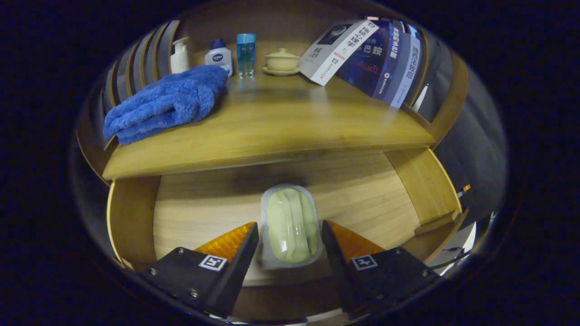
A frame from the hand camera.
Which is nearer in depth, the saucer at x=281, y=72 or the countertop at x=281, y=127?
the countertop
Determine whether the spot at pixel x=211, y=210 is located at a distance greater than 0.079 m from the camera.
yes
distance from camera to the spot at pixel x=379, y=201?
21.5 cm
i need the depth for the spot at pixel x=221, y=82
14.4 cm
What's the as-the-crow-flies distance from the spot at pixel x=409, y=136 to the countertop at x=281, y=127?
18.3 cm
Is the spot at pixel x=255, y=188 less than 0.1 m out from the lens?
no
